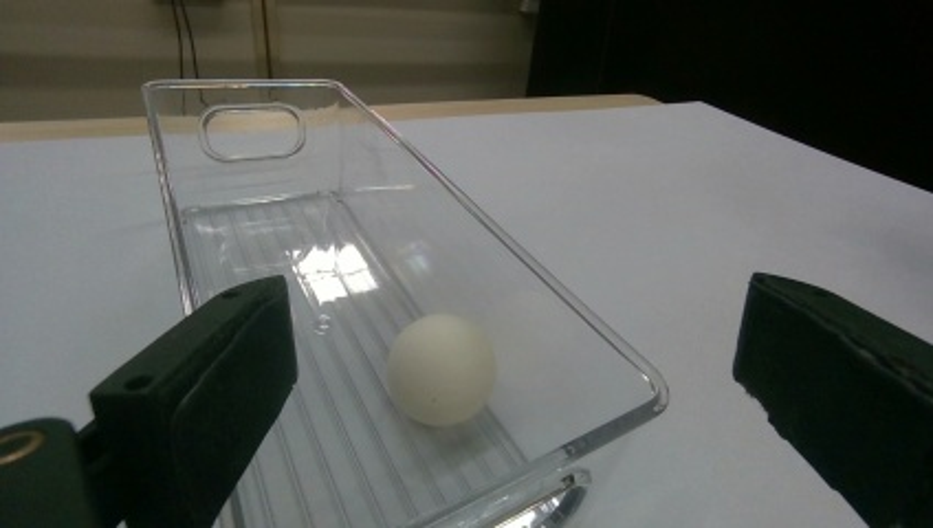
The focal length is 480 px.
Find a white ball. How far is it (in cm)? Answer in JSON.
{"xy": [441, 359], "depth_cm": 16.9}
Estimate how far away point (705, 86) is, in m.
1.08
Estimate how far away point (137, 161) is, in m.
0.32
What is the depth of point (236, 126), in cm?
27.9
